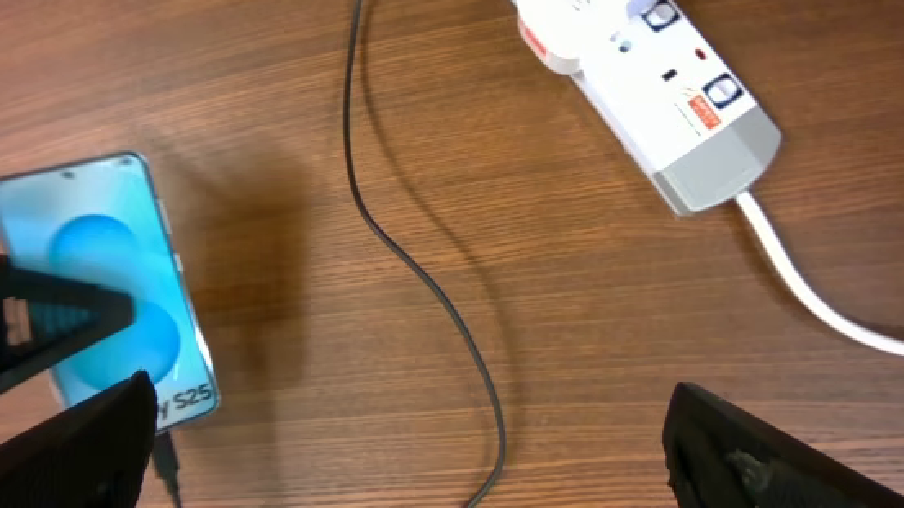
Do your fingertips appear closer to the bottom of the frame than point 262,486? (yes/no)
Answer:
no
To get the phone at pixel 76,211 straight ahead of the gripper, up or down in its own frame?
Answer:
down
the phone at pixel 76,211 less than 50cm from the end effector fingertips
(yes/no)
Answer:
yes
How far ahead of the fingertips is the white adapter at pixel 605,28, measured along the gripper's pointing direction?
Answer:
about 0.208m
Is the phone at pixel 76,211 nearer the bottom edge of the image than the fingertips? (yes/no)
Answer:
no
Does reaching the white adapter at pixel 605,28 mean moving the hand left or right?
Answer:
right
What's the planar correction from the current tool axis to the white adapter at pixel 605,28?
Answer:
0.097m to the right, 0.045m up
